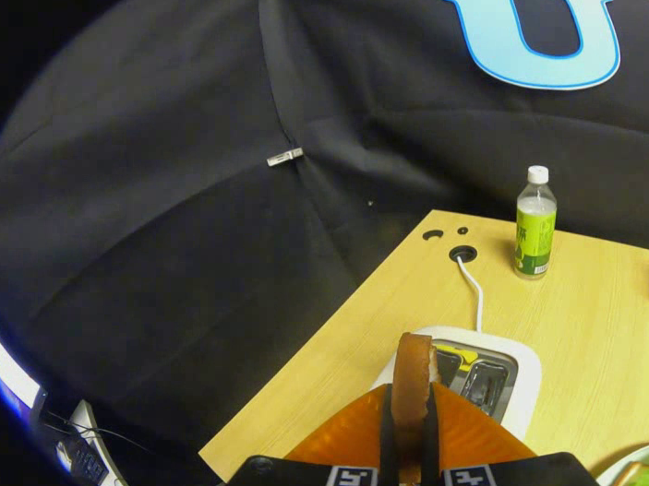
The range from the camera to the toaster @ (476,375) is 17.6 centimeters.
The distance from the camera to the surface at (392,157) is 75.3 centimeters.
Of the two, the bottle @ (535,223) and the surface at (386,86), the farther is the surface at (386,86).
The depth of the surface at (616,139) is 32.4 centimeters.
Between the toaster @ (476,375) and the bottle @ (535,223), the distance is 31.9 centimeters.
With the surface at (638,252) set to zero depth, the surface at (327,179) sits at 55.5 centimeters.
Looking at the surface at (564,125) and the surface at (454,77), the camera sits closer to the surface at (564,125).
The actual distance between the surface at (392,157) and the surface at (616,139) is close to 54.1 centimeters.
